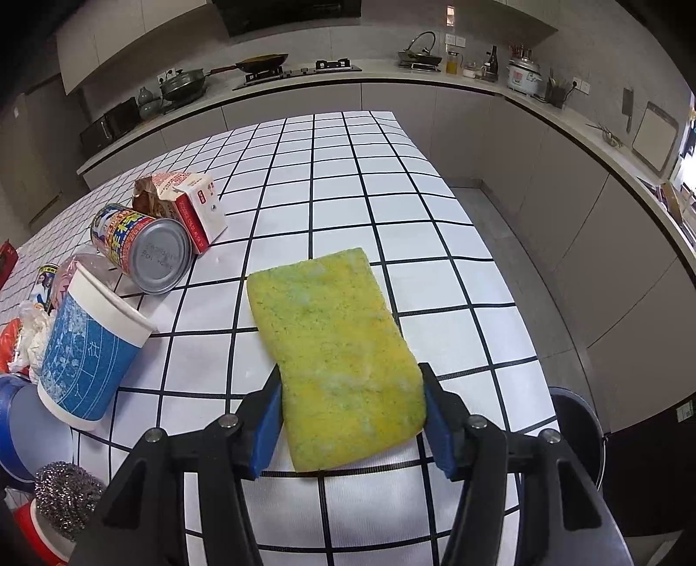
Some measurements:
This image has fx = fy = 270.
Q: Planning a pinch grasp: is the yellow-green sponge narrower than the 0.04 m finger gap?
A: no
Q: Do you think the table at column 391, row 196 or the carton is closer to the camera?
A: the carton
